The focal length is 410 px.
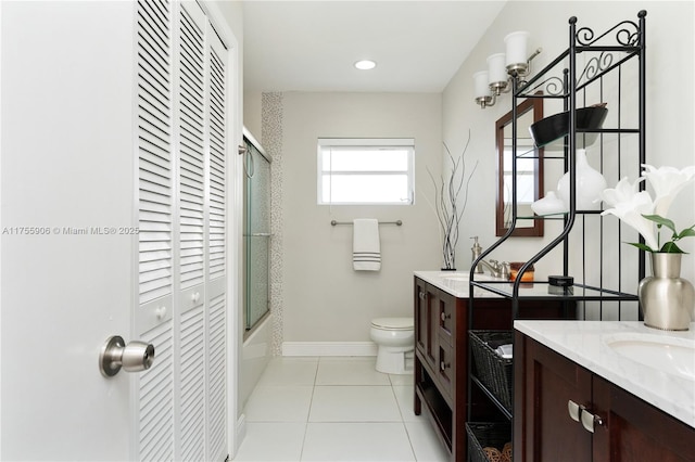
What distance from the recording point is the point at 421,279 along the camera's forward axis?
2.38 m

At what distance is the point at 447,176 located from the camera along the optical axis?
11.5 feet

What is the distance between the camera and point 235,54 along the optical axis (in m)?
2.04

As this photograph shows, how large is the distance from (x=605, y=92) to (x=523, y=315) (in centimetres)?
87

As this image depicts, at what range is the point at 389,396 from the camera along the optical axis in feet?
9.05

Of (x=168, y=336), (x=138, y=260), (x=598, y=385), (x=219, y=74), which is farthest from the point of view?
(x=219, y=74)

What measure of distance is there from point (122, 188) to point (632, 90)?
59.0 inches

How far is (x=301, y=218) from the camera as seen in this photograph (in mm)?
3682

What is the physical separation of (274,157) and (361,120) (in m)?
0.86

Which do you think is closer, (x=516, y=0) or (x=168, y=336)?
(x=168, y=336)

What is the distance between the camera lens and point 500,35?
2.37 meters

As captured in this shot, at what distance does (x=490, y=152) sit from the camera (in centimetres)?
254

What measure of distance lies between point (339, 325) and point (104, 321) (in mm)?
3192

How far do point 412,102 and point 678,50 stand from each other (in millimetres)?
2654

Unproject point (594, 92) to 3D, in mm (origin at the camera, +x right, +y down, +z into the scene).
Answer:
(929, -520, 1525)

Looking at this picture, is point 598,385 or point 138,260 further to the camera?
point 138,260

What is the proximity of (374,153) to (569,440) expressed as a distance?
313 cm

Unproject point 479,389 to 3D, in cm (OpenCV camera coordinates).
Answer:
(53, 64, 164)

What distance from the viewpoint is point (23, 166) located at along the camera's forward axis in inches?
18.0

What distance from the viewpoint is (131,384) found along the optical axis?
1.03 meters

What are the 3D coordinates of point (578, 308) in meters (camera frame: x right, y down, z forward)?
(0.89, 0.30, 1.57)

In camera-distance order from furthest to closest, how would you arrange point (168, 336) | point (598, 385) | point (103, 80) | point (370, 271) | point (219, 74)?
point (370, 271)
point (219, 74)
point (168, 336)
point (598, 385)
point (103, 80)

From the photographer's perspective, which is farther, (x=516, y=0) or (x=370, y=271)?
(x=370, y=271)
